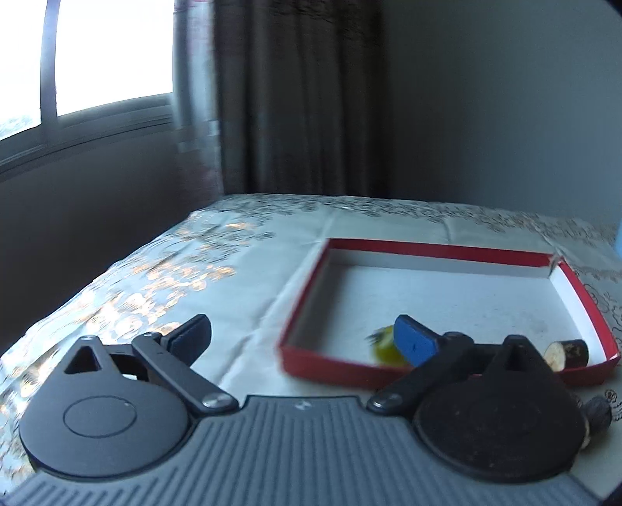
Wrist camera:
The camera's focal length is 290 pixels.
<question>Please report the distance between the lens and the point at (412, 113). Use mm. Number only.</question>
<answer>1091</answer>
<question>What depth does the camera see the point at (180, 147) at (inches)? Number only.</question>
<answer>27.6</answer>
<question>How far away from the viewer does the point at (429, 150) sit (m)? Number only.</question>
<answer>1.106</answer>
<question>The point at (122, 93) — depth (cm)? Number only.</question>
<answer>60.6</answer>
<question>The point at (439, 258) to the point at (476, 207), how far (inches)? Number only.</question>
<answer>12.2</answer>
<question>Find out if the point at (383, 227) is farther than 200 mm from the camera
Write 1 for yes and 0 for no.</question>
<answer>1</answer>
